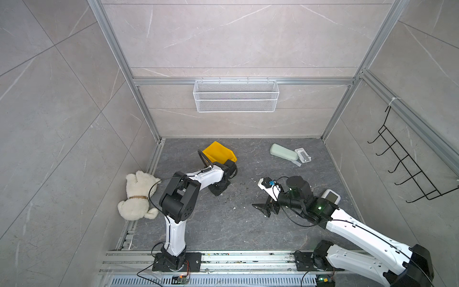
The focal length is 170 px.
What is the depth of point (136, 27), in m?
0.765
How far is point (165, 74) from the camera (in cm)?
92.2
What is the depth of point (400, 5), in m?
0.693
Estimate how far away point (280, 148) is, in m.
1.141
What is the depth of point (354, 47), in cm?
83.1
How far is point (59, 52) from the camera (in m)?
0.563
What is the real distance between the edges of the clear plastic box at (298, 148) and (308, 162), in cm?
11.3
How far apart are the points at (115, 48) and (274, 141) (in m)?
1.012
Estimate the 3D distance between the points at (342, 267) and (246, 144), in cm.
80.1
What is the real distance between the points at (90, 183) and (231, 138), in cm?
80.5
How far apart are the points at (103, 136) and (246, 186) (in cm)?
72.9
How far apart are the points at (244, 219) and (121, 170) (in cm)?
66.4
